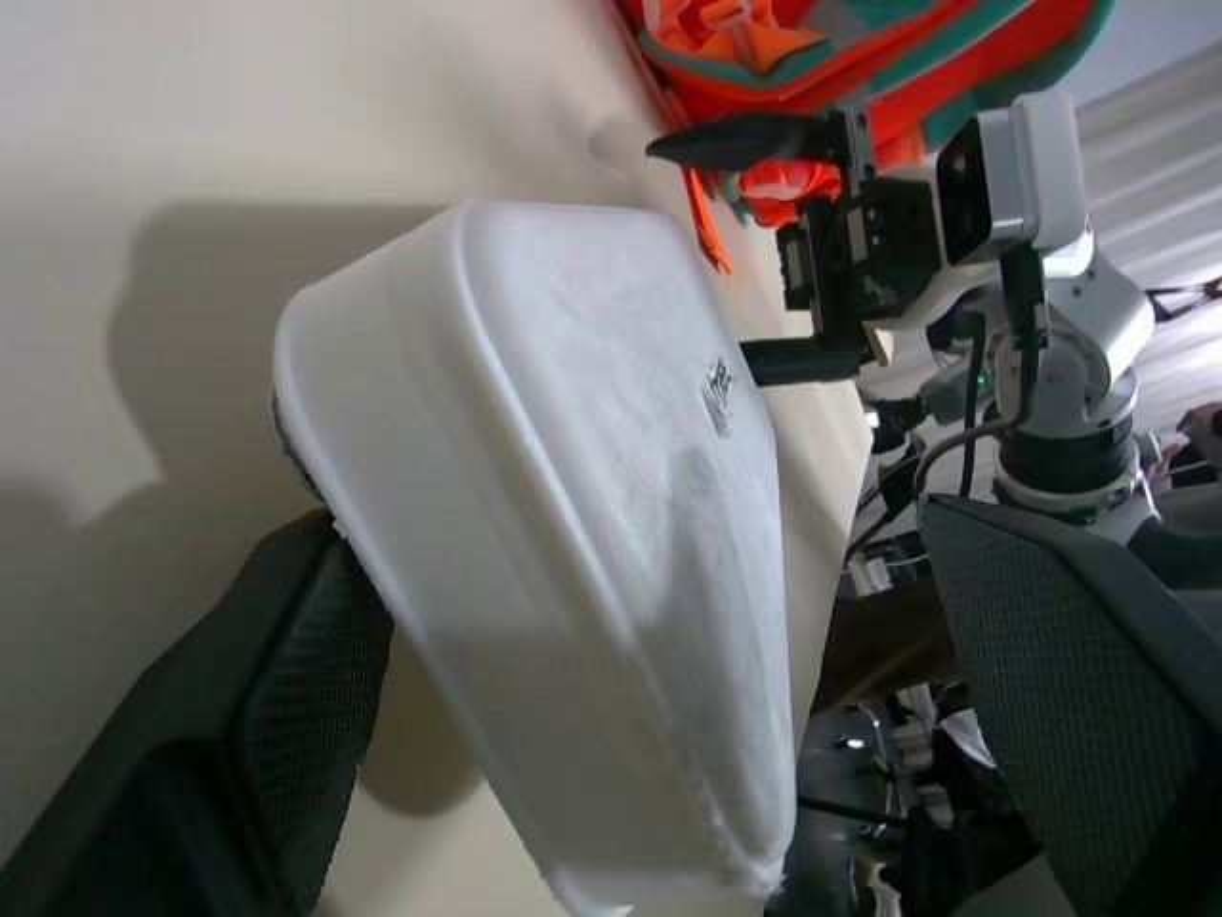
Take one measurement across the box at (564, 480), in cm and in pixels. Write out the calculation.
Real size ≈ 7.7 cm
Edge pixels: (425, 224), (780, 877)
Apparent size = √((780 − 425)² + (877 − 224)²) = 743 px
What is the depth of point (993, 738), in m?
0.083
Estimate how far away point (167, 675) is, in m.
0.061
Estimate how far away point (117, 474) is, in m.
0.084
